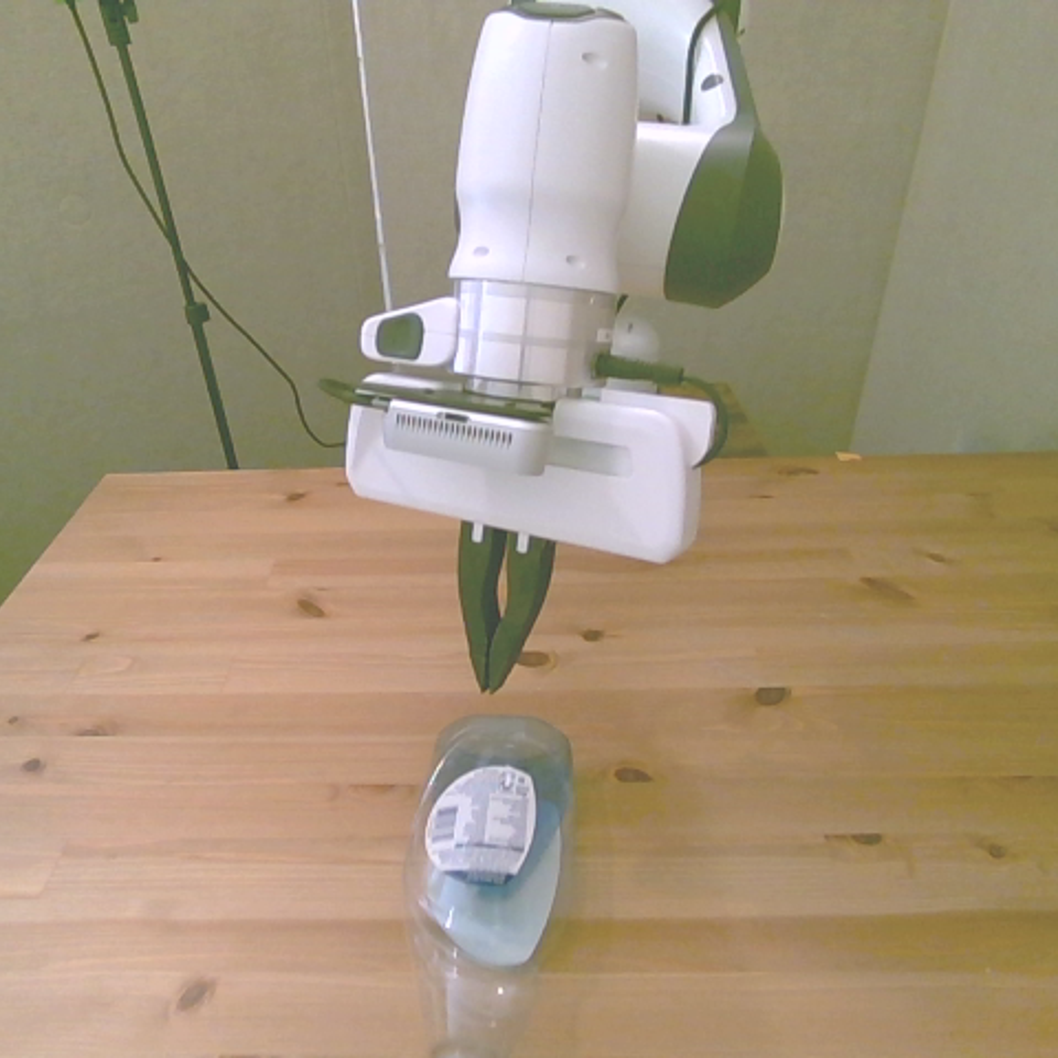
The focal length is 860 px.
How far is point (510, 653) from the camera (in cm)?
49.3
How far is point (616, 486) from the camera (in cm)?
42.4
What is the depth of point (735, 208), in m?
0.454
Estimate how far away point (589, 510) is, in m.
0.432
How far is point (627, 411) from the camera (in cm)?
41.5
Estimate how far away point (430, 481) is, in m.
0.474
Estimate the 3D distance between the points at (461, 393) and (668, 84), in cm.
29.9
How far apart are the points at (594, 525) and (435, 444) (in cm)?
10.0
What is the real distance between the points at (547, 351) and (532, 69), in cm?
12.3
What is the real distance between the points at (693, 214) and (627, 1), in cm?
21.9
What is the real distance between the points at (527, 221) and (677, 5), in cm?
28.0
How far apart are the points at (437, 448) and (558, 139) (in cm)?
16.5
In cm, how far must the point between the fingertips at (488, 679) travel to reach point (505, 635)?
3.8
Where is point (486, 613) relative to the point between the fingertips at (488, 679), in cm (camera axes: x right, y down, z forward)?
-0.1, -4.0, -2.0
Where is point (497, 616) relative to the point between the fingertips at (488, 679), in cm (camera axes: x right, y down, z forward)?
0.5, -3.9, -2.3
